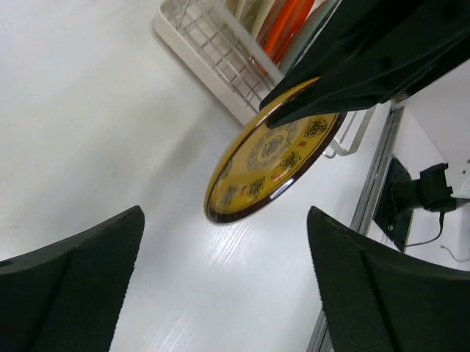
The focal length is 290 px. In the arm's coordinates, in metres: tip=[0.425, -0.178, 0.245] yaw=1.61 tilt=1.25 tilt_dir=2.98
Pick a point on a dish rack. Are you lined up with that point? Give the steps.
Dish rack: at (200, 29)
Going straight down, the gripper lands at: (131, 243)
Error right in the picture ≈ 0.054 m
Error up in the picture ≈ 0.310 m
Picture right, in the arm's axes = (cos(yaw), sin(yaw)) = (cos(1.61), sin(1.61)) = (-0.039, 0.999)
Picture up, in the arm's axes = (-sin(yaw), cos(yaw)) = (-0.999, -0.039)
Move = error right × picture right + error up × picture up = 0.054 × (-0.039, 0.999) + 0.310 × (-0.999, -0.039) = (-0.312, 0.042) m
New position = tip + move = (0.425, -0.178) + (-0.312, 0.042) = (0.113, -0.136) m
Length of the move = √((-0.312)² + 0.042²) = 0.315 m
Lined up (within 0.02 m)? 0.315 ≥ 0.02, so no
